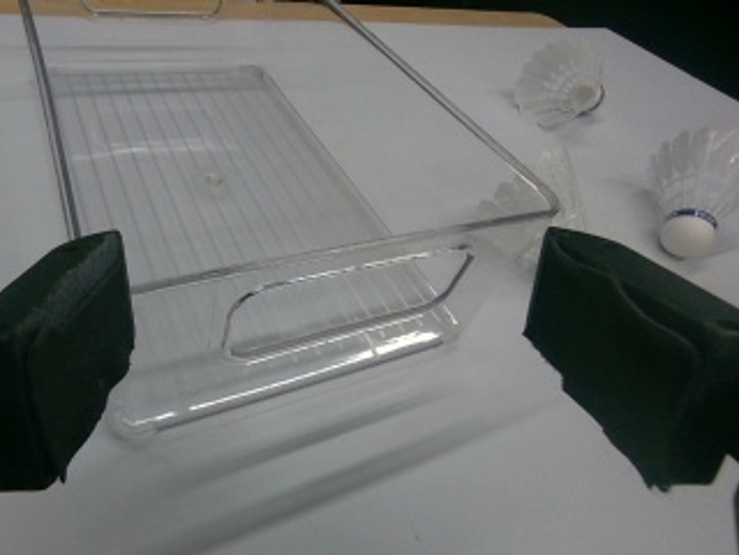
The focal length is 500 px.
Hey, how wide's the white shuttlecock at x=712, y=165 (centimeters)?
7.7 centimeters
